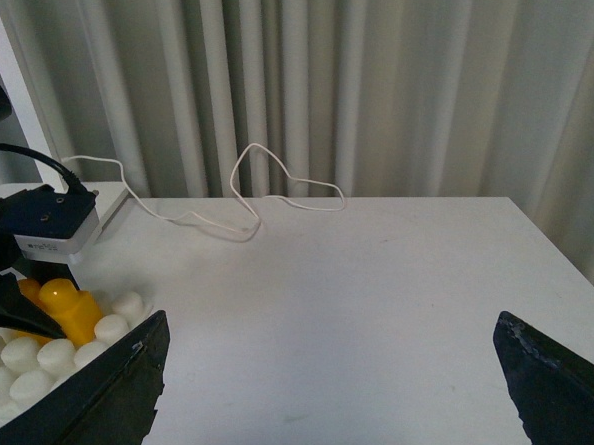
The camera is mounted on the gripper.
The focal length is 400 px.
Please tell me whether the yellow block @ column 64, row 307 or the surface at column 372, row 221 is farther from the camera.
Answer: the surface at column 372, row 221
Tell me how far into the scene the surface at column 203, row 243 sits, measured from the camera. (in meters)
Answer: around 0.489 m
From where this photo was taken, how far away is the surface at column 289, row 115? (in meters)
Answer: around 0.558 m
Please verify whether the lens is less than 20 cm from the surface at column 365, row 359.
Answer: no
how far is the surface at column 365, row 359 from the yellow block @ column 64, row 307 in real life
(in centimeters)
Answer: around 24.2 cm
